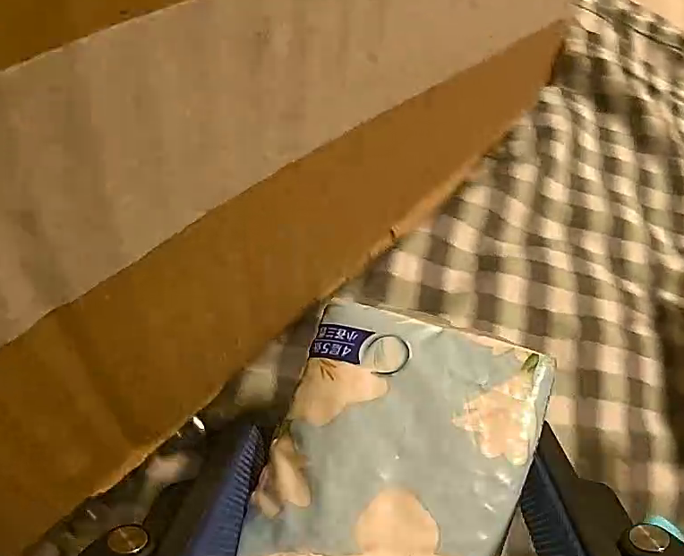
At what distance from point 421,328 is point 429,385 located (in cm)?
1.2

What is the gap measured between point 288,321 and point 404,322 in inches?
0.97

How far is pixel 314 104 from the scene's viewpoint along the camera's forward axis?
2.83 inches

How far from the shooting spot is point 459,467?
92mm

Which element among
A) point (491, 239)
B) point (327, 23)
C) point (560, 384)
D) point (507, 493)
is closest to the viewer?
point (327, 23)

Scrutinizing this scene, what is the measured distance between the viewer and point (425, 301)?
0.565 ft

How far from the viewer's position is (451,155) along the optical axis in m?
0.14

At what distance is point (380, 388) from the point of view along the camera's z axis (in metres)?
0.10

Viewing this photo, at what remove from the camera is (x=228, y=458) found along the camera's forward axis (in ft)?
0.32

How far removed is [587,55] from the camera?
24.5 cm

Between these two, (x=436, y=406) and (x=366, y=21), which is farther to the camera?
(x=436, y=406)

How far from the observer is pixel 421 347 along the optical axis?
105mm

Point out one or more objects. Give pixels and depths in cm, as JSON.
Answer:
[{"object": "cardboard box", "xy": [93, 38], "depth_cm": 3.9}]

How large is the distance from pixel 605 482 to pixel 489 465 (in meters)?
0.08

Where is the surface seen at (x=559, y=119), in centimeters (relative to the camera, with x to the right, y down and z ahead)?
(9.9, -7.4, 23.3)

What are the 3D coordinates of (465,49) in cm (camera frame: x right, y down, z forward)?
(2.3, -4.5, 10.0)

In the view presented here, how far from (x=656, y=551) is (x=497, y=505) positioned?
0.03 metres

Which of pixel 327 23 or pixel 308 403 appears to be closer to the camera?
pixel 327 23
